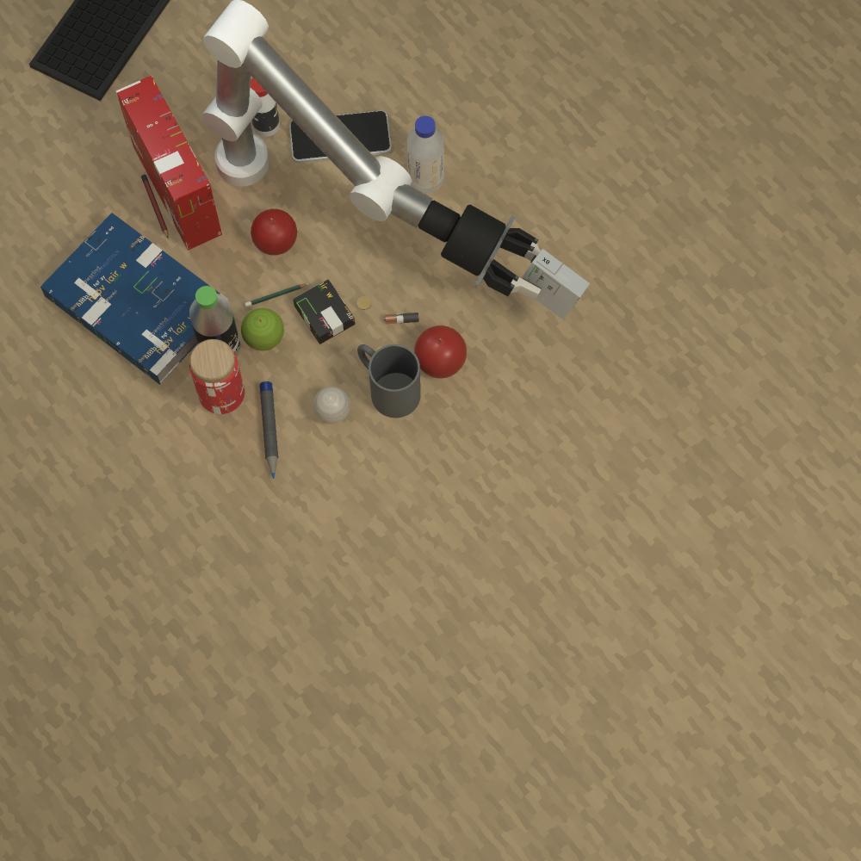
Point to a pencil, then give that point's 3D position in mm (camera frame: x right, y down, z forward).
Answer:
[154, 205], at (-421, -344, 2844)

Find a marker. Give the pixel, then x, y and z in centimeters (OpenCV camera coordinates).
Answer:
(269, 425), at (-23.4, -0.7, 270.1)

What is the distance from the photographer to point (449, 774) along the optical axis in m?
2.535

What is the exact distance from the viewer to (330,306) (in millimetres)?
2761

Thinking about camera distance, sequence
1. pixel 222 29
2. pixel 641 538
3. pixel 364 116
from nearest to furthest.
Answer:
pixel 222 29
pixel 641 538
pixel 364 116

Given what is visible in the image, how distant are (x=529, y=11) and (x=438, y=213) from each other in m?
0.557

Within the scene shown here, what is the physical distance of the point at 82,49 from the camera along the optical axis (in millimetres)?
2935

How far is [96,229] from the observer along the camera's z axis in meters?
2.802

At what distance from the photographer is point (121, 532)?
266.3cm

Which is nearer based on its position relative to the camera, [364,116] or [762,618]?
[762,618]

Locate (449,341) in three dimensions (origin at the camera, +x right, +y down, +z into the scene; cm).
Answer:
(2.7, -12.9, 269.2)

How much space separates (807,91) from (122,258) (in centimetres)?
109.3

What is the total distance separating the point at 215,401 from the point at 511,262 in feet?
1.638

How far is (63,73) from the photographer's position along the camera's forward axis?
2.922m

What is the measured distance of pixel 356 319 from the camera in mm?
2781

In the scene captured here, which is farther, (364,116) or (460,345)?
(364,116)

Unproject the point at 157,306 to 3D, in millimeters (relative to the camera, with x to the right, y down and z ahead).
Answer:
(-403, -183, 2755)

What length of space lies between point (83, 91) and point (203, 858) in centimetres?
120.6

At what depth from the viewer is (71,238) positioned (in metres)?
2.833
